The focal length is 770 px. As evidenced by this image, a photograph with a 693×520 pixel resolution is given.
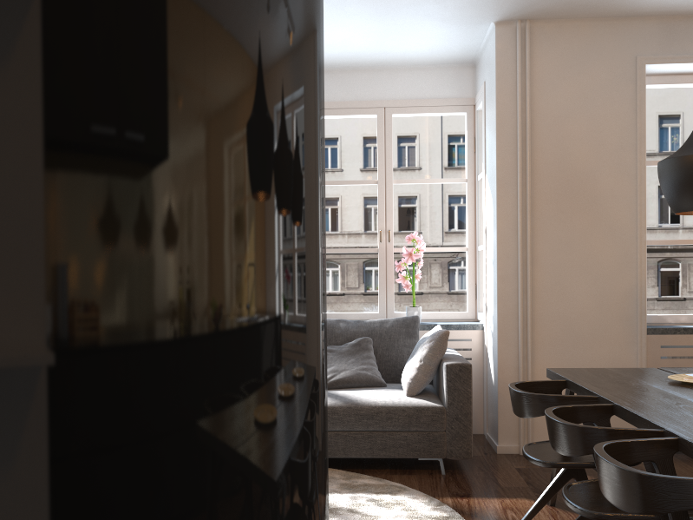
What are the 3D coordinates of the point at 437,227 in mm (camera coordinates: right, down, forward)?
(6962, -2499, 59038)

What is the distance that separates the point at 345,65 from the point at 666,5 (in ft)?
7.47

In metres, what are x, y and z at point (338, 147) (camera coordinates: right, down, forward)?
(-0.62, -8.94, 61.44)

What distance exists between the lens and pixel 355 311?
60205 mm

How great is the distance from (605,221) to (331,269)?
5604 centimetres

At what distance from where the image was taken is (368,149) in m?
60.8

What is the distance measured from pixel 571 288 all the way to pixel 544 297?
18 centimetres

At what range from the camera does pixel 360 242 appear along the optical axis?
199 ft

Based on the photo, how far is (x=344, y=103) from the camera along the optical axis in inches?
237

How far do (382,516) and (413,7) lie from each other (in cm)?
299

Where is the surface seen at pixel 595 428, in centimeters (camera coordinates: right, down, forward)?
(78, 52, 239)

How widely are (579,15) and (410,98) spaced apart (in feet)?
4.83

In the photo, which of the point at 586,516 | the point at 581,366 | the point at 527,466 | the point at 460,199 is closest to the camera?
the point at 586,516

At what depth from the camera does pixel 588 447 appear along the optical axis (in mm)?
2405

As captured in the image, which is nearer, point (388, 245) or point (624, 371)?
point (624, 371)

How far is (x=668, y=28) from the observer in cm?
501

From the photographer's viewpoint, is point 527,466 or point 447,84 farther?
point 447,84

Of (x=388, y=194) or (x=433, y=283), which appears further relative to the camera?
(x=433, y=283)

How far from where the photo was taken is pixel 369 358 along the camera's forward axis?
512 cm

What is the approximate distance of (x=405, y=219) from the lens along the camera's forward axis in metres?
59.8

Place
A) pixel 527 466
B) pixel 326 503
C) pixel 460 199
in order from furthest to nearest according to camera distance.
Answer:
pixel 460 199 > pixel 527 466 > pixel 326 503

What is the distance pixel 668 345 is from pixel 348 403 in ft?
7.26

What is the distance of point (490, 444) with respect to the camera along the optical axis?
524 cm
